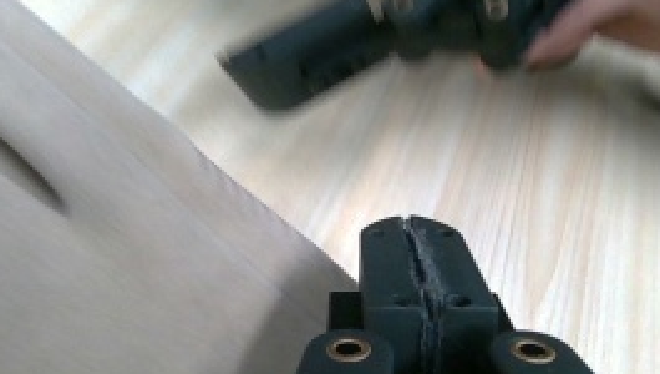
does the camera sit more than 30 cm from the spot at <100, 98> no
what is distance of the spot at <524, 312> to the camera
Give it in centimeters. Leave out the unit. 16.1
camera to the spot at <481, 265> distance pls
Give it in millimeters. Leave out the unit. 166
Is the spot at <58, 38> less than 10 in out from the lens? yes
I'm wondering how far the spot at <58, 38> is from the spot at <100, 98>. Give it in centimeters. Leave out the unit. 2.5
